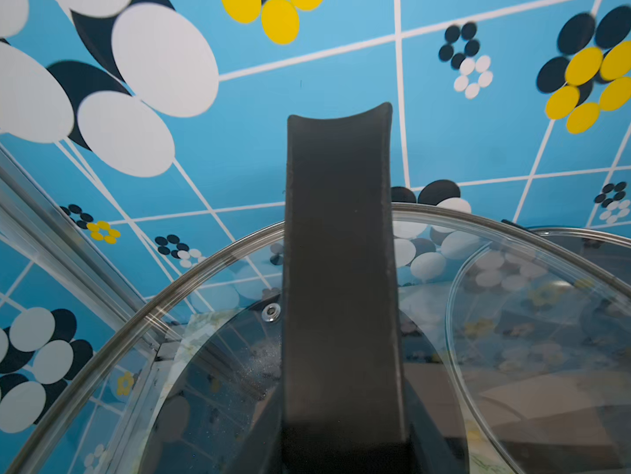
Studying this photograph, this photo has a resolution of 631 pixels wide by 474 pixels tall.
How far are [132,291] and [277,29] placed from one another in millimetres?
431

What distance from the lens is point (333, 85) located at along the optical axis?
0.296m

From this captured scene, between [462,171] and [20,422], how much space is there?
57.7cm

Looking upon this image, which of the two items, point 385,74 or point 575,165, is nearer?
point 385,74

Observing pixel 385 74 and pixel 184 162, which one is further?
pixel 184 162

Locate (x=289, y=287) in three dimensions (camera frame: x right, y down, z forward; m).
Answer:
(-0.007, 0.014, 0.087)

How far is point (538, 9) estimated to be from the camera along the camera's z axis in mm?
242

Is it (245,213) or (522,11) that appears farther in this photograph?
(245,213)

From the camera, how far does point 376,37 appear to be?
0.267 meters

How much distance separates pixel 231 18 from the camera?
265 mm

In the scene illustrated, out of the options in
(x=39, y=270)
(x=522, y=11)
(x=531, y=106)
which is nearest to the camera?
(x=522, y=11)

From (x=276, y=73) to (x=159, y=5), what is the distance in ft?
0.356

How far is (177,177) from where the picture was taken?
37.1 centimetres

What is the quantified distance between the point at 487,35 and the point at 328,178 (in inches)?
10.90

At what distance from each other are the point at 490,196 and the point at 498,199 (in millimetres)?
13

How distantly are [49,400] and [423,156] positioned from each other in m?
0.530

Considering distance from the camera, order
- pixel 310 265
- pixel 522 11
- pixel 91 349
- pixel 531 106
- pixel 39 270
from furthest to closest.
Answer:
pixel 91 349 > pixel 39 270 > pixel 531 106 > pixel 522 11 > pixel 310 265

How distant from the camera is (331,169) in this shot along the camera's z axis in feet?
0.319

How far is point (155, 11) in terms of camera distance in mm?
265

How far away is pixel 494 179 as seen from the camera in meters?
0.355

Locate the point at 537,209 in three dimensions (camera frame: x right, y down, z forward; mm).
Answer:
(305, -35, 380)

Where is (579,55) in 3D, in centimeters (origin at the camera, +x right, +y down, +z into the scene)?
(25.9, -16.7, 26.2)

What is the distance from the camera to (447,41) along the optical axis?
0.263 metres
